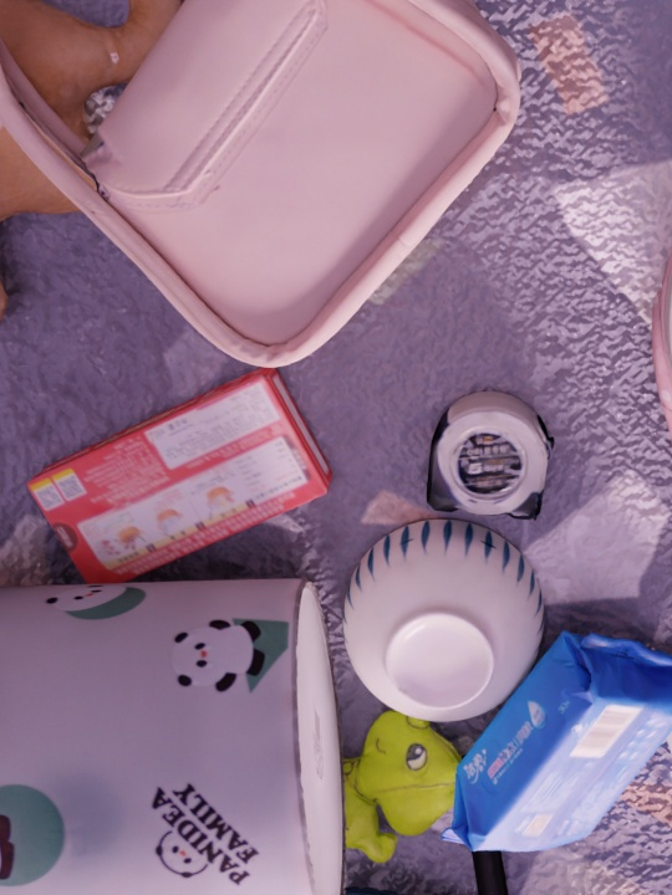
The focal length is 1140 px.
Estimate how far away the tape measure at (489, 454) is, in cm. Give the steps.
Opposite edges: (489, 390), (489, 515)
True span ≈ 6.8 cm
Span in pixels = 515 - 390 = 125 px
Depth = focal length × true span / span in pixels = 1140 × 6.8 / 125 = 62.0 cm
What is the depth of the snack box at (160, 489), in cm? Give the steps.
Opposite edges: (60, 543), (308, 427)
True span ≈ 15.2 cm
Span in pixels = √((308 - 60)² + (543 - 427)²) = 274 px
Depth = focal length × true span / span in pixels = 1140 × 15.2 / 274 = 63.2 cm
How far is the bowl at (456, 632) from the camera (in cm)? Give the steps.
Opposite edges: (444, 518), (444, 721)
True span ≈ 11.4 cm
Span in pixels = 721 - 518 = 203 px
Depth = focal length × true span / span in pixels = 1140 × 11.4 / 203 = 64.0 cm
